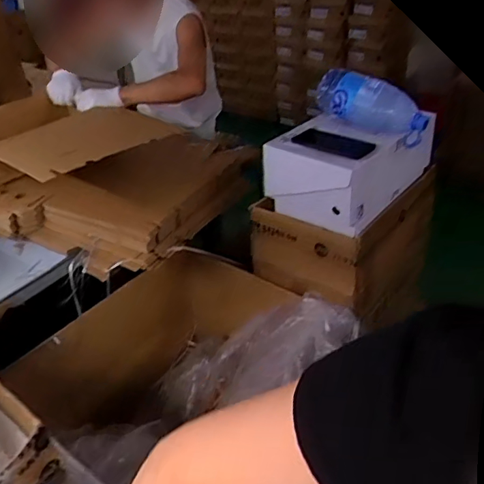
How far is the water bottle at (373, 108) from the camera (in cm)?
107.1
